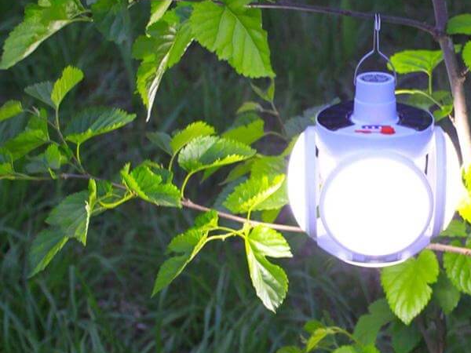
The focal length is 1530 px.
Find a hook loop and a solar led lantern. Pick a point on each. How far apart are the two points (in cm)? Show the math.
Hook loop: pixel (374, 49), depth ≈ 119.6 cm
Solar led lantern: pixel (374, 176), depth ≈ 106.5 cm
Difference across the image ≈ 9.9 cm
Depth difference = 119.6 - 106.5 = 13.1 cm
Distance = √(difference across the image² + depth difference²) = √(9.9² + 13.1²) = 16.4 cm
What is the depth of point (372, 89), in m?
1.110
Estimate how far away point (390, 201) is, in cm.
107.4
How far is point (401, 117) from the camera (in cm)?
113.1
